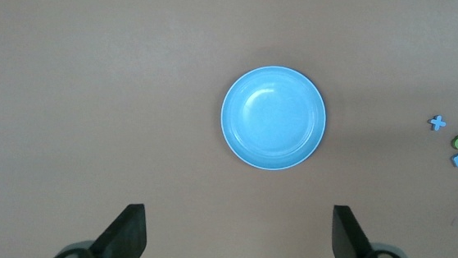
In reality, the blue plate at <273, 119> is twenty centimetres wide.
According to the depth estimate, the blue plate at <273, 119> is sixty-three centimetres from the camera.
